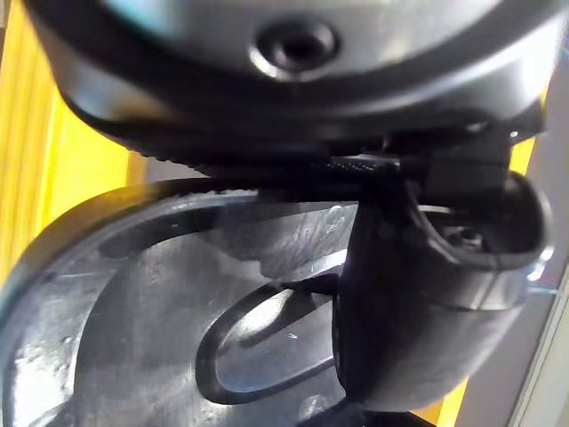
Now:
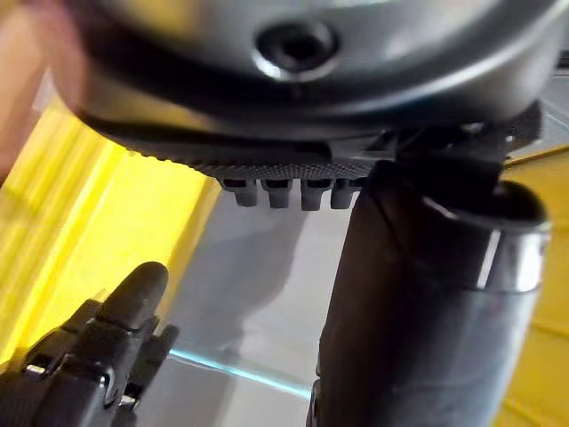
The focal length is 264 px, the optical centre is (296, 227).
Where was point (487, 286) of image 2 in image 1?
moved
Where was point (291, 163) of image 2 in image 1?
on the gripper
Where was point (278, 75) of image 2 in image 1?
moved
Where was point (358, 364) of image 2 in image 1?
on the gripper
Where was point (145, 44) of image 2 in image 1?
on the gripper
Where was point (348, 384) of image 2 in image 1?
on the gripper
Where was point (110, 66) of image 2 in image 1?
on the gripper
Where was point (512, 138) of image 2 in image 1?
on the gripper
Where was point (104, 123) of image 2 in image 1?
on the gripper
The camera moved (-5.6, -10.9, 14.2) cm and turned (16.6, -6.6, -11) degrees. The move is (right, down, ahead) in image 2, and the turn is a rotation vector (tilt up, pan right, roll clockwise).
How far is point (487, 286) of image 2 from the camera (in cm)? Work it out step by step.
Match in image 1: it moved, so can't triangulate
Depth by eye ≈ 4.7 cm
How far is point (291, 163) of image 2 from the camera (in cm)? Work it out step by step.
Match in image 1: it moves with the camera, so can't triangulate
Depth by eye ≈ 7.1 cm
